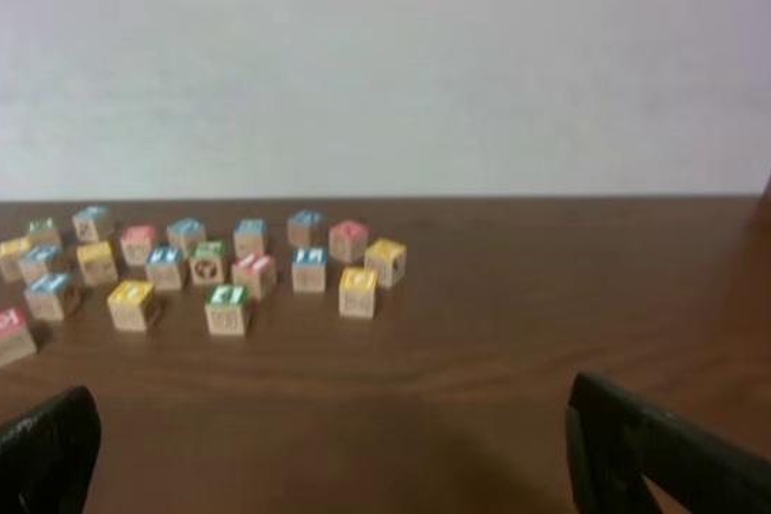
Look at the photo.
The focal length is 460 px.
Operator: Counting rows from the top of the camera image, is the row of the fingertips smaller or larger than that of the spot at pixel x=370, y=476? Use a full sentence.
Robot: The row number is smaller for the fingertips.
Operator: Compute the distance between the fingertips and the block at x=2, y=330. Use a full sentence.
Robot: The distance separating the block at x=2, y=330 from the fingertips is 349 mm.
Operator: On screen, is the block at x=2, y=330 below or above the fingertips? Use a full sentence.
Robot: The block at x=2, y=330 appears above the fingertips in the image.
